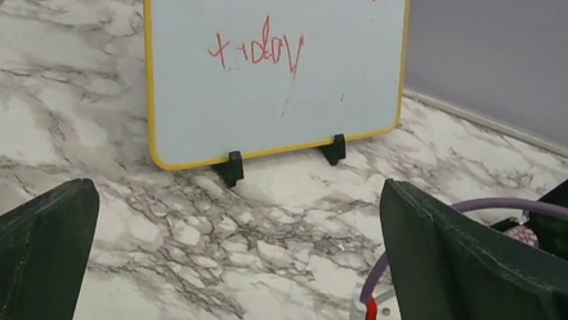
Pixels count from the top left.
1. How far should the end effector advance along its axis to be level with the marble near column 218, row 289? Answer in a sentence.
Only counting the approach direction, the marble near column 218, row 289 is forward of the fingertip plane by 10.9cm.
2. What lateral offset do the fingertips have to make up to be aligned with the marble near column 218, row 289? Answer in a sentence.
Taken left-right from the claw, the marble near column 218, row 289 is located 3.3cm left.
